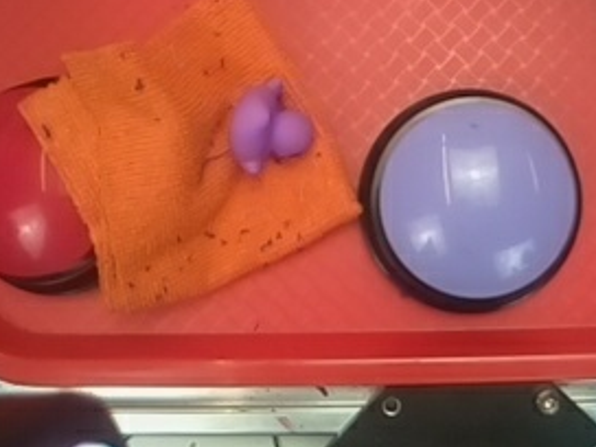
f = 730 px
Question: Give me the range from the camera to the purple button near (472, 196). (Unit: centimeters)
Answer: 24.9 cm

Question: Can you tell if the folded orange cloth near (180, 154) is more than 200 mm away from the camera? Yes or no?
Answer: yes

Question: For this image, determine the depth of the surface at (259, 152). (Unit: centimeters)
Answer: 26.0 cm

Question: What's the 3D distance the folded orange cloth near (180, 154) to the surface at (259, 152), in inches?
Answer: 1.1 in

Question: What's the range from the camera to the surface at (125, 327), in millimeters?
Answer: 298 mm

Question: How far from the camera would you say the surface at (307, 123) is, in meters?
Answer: 0.268 m

